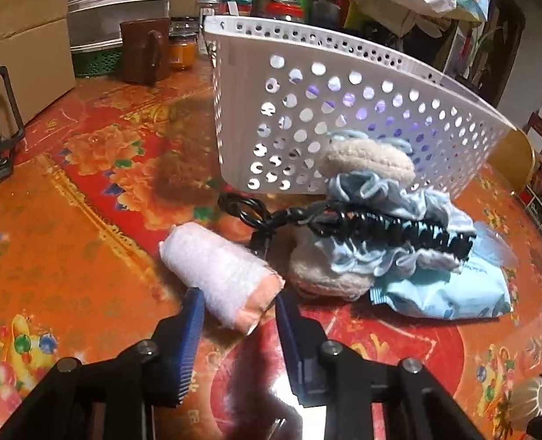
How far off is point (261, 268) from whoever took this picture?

~129mm.

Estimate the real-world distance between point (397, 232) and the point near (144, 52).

~425mm.

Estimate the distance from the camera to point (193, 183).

~219mm.

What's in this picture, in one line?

A black gripper reaching toward a rolled pinkish-white cloth on a floral-covered table, with a white perforated basket behind it.

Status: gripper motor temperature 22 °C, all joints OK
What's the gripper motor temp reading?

22 °C

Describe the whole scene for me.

A table with a red and orange floral covering holds a white basket with round holes. In front of it are a rolled pinkish-white cloth, a black coiled item, a soft beige and blue-grey bundle, and a light blue packet. Two black gripper fingers reach in from the bottom around the rolled cloth, and a brown mug and some jars sit at the back.

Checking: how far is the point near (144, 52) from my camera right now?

~332mm.

